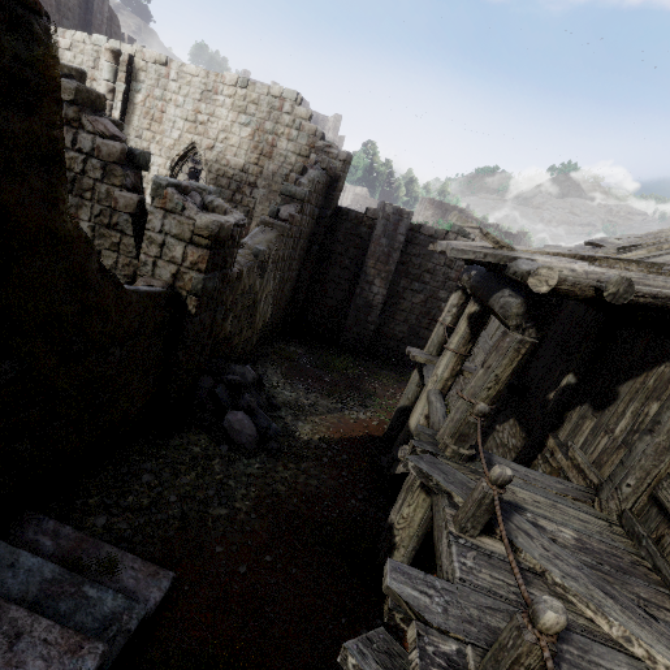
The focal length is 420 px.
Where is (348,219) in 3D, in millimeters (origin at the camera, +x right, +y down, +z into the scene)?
(453, -4868, 17577)

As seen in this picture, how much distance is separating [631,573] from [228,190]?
55.2ft

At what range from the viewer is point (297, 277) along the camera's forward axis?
660 inches

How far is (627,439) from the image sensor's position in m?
5.96

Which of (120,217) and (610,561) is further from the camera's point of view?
(120,217)

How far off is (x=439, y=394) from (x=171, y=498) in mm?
4969

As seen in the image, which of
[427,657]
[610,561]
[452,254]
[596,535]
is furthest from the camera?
[452,254]

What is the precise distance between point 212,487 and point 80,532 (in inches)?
89.8

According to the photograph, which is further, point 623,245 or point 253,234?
point 253,234

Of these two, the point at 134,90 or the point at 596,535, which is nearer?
the point at 596,535

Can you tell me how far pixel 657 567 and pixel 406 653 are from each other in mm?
3206

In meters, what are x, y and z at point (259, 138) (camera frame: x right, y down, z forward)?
(-3.07, -7.81, 16.38)

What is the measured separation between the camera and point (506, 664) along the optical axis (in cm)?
268

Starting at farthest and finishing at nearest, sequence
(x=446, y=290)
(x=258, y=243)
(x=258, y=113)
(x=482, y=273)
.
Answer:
1. (x=446, y=290)
2. (x=258, y=113)
3. (x=258, y=243)
4. (x=482, y=273)

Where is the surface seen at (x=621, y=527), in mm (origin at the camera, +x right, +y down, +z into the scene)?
(3458, 2347, 5353)

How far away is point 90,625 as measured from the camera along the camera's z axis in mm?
4094

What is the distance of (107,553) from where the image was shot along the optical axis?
17.0 ft

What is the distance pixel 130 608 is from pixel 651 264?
8289 millimetres

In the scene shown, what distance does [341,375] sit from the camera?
15.1m

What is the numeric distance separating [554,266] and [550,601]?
3785 mm

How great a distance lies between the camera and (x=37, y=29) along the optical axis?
3.51 m

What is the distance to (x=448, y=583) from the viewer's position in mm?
3556

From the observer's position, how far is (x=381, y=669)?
9.90 ft
